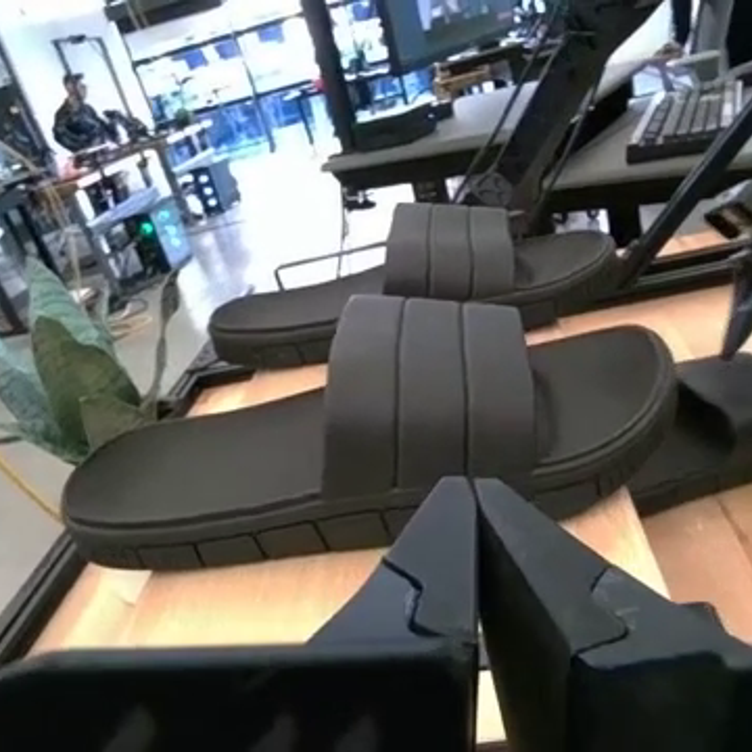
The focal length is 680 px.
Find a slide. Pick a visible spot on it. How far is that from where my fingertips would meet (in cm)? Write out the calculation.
Where the fingertips would meet: at (471, 501), depth ≈ 11.0 cm
Slide: at (456, 260), depth ≈ 39.8 cm
Ahead = object depth - fingertip depth = 39.8 - 11.0 = 28.8 cm
Right of the fingertips ≈ 1.8 cm
Down from the fingertips ≈ -9.1 cm
Total distance = √(ahead² + right² + down²) = √(28.8² + 1.8² + (-9.1)²) = 30.3 cm
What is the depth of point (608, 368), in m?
0.287
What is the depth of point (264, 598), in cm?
25.6
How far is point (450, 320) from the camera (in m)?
0.278
